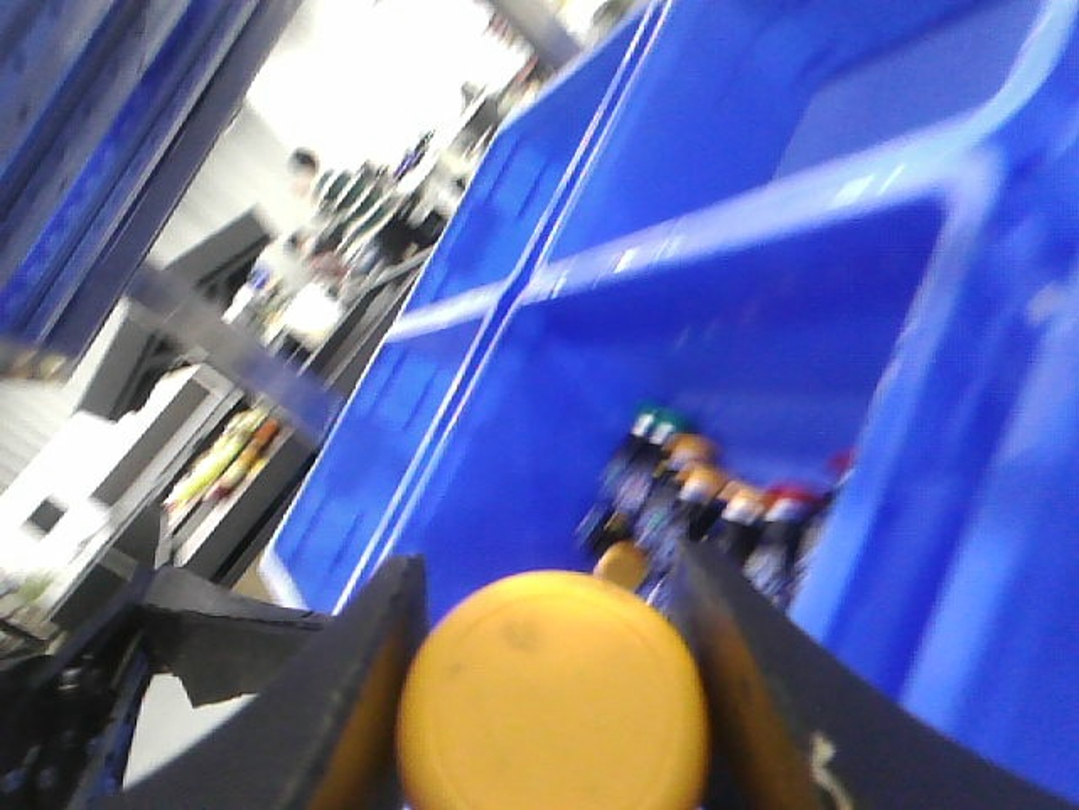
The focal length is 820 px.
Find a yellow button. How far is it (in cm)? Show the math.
Position in the image: (552, 696)
Edges: (403, 691), (702, 691)
Span in the image = 702 - 403 = 299 px
Physical span: about 3.1 cm
Distance = focal length * physical span / span in the image = 820 * 3.1 / 299 = 8.5 cm
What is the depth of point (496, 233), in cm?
110.6
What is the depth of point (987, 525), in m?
0.210
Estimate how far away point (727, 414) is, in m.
0.604
